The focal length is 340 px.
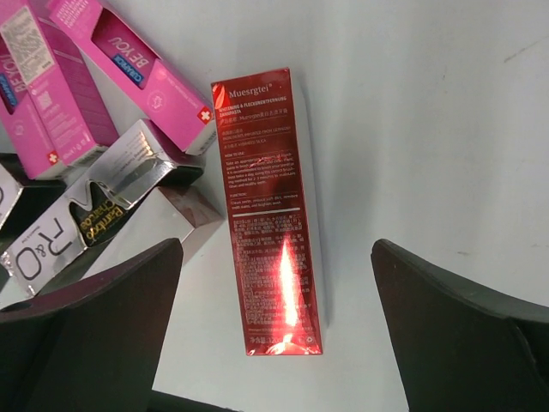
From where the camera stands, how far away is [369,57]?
0.243 metres

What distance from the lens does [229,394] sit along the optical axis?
0.953 ft

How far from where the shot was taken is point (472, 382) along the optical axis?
7.3 centimetres

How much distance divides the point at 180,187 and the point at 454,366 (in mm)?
218

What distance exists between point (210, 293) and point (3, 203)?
0.612ft

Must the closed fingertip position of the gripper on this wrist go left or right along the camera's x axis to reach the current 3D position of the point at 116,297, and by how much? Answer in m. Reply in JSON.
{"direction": "left", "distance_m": 0.043}

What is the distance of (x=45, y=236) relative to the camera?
27.0 cm

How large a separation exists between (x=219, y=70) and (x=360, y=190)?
0.484 ft

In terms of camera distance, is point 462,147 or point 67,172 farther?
point 67,172

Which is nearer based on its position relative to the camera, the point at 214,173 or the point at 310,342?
the point at 310,342

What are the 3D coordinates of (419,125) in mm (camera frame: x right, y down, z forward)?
(101, -59, 239)

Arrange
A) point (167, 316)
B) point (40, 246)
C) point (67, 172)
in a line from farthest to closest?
point (67, 172)
point (40, 246)
point (167, 316)

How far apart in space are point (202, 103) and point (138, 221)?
0.311 ft

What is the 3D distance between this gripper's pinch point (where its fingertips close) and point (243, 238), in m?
0.086

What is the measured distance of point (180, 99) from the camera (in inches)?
9.56

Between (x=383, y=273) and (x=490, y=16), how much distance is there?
0.205 metres

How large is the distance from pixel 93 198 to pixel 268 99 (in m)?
0.154

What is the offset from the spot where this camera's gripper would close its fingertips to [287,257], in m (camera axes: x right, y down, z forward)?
(0.008, 0.016, 0.076)

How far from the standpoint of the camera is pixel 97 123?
0.897 feet

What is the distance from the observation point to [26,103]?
0.275 meters

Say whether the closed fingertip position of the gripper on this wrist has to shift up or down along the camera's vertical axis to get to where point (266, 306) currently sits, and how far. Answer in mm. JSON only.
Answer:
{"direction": "down", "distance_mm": 51}

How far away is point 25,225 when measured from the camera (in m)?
0.296

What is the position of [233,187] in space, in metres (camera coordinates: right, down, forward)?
(-0.031, -0.014, 0.232)

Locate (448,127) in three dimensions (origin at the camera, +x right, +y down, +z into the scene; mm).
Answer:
(120, -57, 235)

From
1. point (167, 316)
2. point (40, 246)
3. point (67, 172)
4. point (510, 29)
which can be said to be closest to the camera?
point (167, 316)

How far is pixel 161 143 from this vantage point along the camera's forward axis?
24.3 centimetres

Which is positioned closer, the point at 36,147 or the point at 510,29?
the point at 510,29
